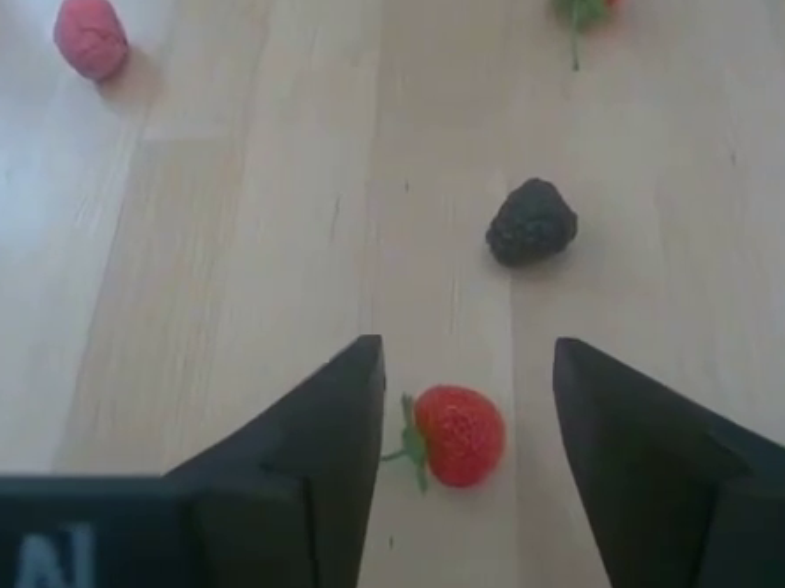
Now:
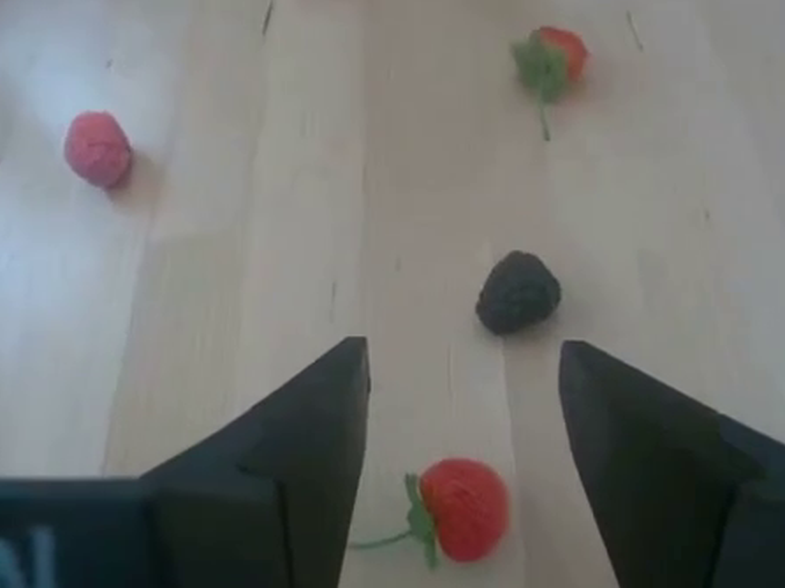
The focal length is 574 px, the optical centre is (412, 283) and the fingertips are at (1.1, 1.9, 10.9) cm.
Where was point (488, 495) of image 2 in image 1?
[483, 424]
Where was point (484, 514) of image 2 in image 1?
[478, 442]
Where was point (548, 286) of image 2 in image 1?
[564, 219]
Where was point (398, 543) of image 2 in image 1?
[391, 462]
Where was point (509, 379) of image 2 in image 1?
[515, 312]
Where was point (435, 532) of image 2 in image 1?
[427, 456]
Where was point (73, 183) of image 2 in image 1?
[61, 73]
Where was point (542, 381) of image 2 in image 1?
[548, 316]
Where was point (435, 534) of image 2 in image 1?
[427, 457]
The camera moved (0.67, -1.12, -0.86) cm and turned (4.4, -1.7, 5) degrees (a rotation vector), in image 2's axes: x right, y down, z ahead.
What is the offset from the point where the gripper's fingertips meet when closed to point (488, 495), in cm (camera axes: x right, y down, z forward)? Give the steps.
Same point in image 1: (483, 424)
Lens distortion: small
With the camera's turn undone = (483, 424) rotated by (-4.4, 1.7, -5) degrees = (516, 465)
Parallax in y = 465 - 495 = -30 px
Pixels from centre = 465 - 283 = 182 px
Depth = (focal length * move down - pixels from centre * move ahead) / parallax = (574 * (-1.12) - 182 * (-0.86)) / (-30) = (-642.88 - (-156.52)) / (-30) = -486.36 / (-30) = 16.2 cm
Right of the camera = (x - centre x) * depth / focal length = (488 - 412) * 16.2 / 574 = 2.1 cm
Down from the camera = (y - centre y) * depth / focal length = (495 - 283) * 16.2 / 574 = 6.0 cm
From the fingertips = (right, down, depth) - fingertips = (2.1, 6.0, 16.2) - (1.1, 1.9, 10.9) = (1.0, 4.1, 5.3) cm
If I closed now, would that point be between the fingertips? no
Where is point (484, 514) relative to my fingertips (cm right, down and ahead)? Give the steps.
Same point in image 1: (478, 442)
Lens distortion: small
With the camera's turn undone = (478, 442) rotated by (-4.4, 1.7, -5) degrees = (513, 484)
Parallax in y = 484 - 514 = -30 px
Pixels from centre = 484 - 283 = 201 px
Depth = (focal length * move down - pixels from centre * move ahead) / parallax = (574 * (-1.12) - 201 * (-0.86)) / (-30) = (-642.88 - (-172.86)) / (-30) = -470.02 / (-30) = 15.7 cm
Right of the camera = (x - centre x) * depth / focal length = (484 - 412) * 15.7 / 574 = 2.0 cm
Down from the camera = (y - centre y) * depth / focal length = (514 - 283) * 15.7 / 574 = 6.3 cm
From the fingertips = (right, down, depth) - fingertips = (2.0, 6.3, 15.7) - (1.1, 1.9, 10.9) = (0.9, 4.4, 4.8) cm
If I closed now, would that point be between the fingertips? no
